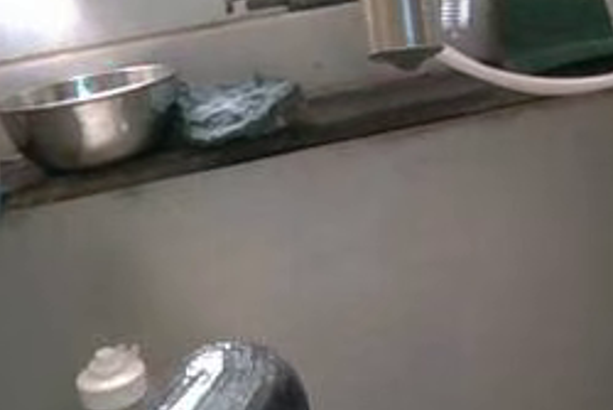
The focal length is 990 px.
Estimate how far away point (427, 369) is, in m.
0.550
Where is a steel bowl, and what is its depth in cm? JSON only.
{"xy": [91, 121], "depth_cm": 45.0}
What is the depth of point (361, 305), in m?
0.524
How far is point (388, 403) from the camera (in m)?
0.552
